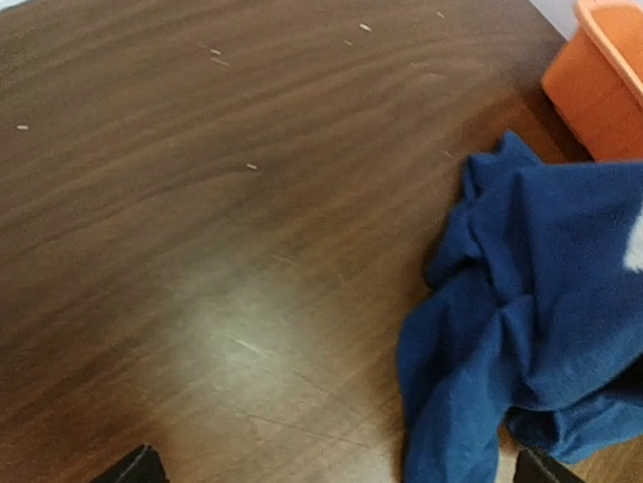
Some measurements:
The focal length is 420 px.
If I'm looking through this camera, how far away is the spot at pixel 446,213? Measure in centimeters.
Approximately 28.8cm.
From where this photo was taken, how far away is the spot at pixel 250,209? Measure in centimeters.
The depth is 24.5cm.
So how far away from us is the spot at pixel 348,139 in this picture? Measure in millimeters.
It's about 285mm away.
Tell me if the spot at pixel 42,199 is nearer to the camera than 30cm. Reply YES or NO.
YES
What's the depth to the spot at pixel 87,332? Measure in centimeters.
Close to 19.3cm.
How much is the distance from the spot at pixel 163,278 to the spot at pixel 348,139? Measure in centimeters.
I get 15.3cm.
